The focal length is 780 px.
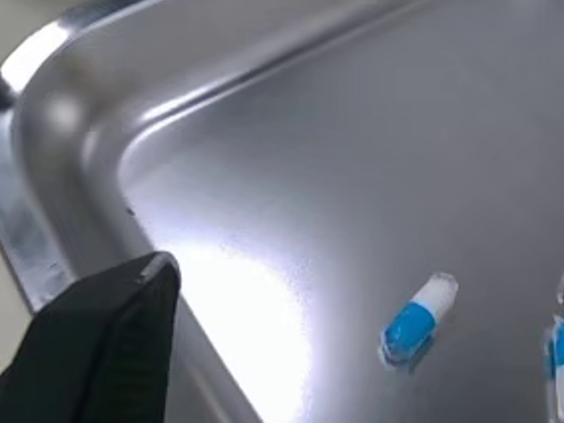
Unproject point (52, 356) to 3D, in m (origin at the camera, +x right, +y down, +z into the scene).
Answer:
(-0.021, 0.013, 0.072)

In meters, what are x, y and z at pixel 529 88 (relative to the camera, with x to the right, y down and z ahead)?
(0.071, -0.035, 0.222)

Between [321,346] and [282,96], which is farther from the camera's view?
[282,96]

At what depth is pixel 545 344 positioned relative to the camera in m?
0.18

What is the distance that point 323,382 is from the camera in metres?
0.17

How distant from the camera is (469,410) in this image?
0.17 metres

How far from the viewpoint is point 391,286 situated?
18.8 cm

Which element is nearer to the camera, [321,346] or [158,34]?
[321,346]

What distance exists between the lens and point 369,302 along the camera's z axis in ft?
0.61

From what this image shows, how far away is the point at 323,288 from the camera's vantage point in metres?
0.19

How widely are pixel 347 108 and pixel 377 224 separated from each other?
4.0 cm

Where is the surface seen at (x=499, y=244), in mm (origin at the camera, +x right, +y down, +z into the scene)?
(54, 8, 193)

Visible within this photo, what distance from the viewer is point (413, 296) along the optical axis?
7.33 inches

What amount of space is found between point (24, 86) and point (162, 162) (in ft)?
0.13

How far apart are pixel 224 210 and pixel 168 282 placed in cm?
10.4

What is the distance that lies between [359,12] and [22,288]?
13.0 centimetres

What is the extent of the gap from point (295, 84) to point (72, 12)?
6.4cm

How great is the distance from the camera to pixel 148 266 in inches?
3.82

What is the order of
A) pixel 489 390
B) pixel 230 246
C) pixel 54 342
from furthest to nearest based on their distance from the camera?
pixel 230 246 → pixel 489 390 → pixel 54 342

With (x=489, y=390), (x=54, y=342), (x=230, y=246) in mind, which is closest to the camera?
(x=54, y=342)

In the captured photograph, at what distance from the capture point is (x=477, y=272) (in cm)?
18.9

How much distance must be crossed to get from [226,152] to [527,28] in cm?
10.1
